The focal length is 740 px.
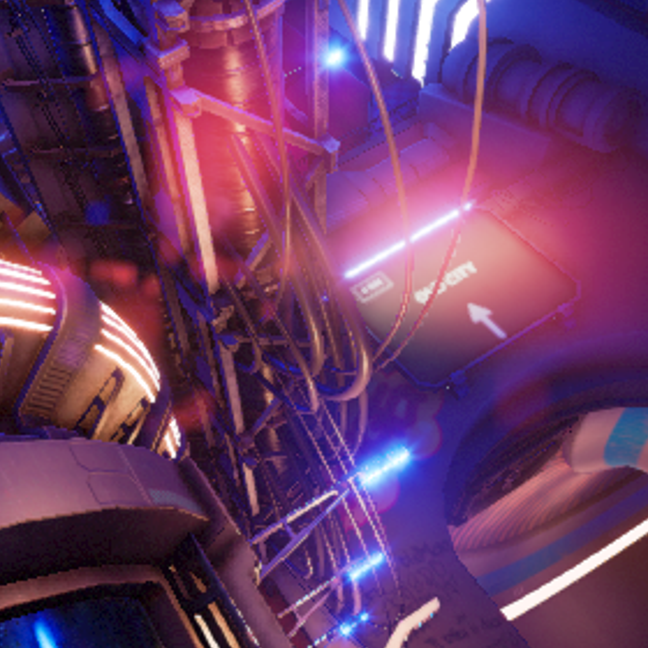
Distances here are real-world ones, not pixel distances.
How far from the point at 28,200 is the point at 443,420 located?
2143 cm

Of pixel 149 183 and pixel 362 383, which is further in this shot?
pixel 149 183

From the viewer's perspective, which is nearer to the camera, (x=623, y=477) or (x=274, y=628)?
(x=274, y=628)

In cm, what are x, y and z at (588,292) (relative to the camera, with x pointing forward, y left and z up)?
(3142, -966, 138)

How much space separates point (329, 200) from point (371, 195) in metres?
1.97

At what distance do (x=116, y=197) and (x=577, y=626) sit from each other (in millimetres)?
55170

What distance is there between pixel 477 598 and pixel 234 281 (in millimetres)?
17797

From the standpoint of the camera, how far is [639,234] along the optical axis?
33.0 metres

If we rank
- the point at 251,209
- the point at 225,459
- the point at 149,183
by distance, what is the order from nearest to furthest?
the point at 251,209 < the point at 149,183 < the point at 225,459

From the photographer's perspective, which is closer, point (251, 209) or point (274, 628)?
point (274, 628)

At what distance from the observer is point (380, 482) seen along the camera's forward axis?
27.0 m

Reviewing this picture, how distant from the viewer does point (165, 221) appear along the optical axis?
11137 millimetres

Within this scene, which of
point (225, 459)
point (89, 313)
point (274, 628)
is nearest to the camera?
point (89, 313)

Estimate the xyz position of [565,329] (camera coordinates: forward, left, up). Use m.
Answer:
(30.27, -8.48, -0.05)

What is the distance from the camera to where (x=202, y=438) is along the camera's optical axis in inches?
815

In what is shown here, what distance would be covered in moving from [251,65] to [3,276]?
13.5ft

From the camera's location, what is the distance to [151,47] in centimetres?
731

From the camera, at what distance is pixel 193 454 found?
77.2 feet

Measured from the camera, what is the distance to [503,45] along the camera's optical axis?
35004 mm

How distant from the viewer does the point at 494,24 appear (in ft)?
126

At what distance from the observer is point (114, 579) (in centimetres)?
573

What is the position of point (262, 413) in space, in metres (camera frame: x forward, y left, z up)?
(15.06, 1.35, -1.74)

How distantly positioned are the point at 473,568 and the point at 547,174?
26.4 metres
